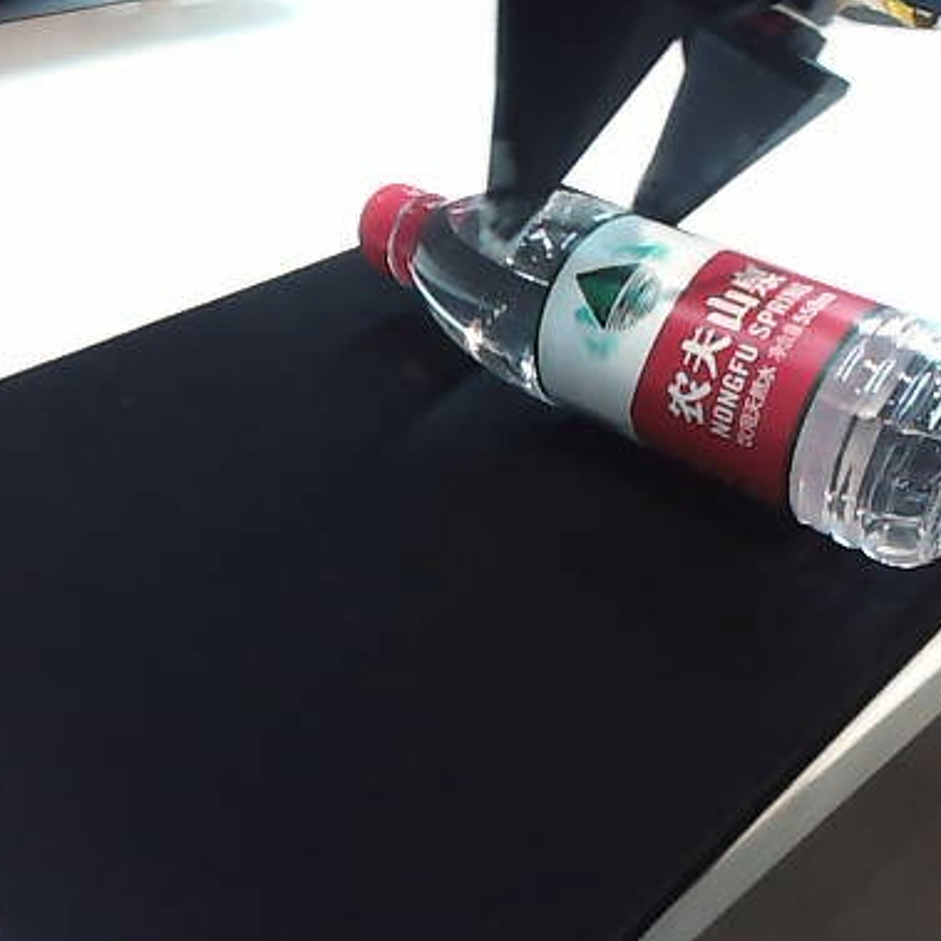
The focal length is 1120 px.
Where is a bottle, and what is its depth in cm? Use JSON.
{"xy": [870, 420], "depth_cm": 28.6}
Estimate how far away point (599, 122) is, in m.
0.298
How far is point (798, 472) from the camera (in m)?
0.295
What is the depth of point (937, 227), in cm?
50.6
